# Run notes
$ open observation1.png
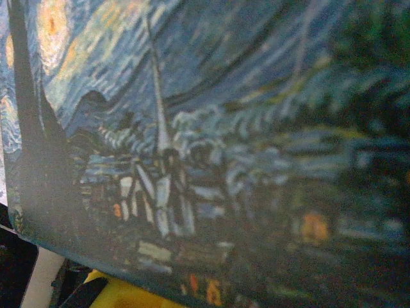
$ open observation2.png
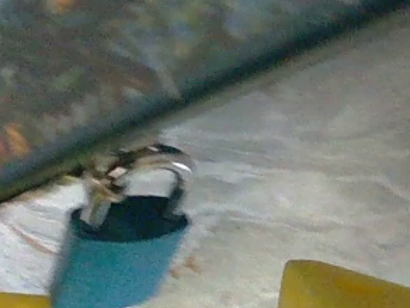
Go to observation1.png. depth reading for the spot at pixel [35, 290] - 13.2cm
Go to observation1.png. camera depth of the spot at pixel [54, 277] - 14.4cm
